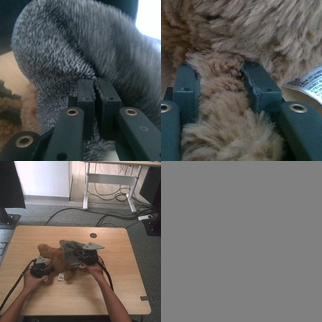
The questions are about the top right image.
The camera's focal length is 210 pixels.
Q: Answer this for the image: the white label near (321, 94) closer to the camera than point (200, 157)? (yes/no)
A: No
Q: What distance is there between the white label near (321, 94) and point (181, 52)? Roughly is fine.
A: 3 inches
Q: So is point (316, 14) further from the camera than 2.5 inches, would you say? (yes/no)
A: Yes
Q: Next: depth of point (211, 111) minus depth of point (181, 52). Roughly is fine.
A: -1 inch
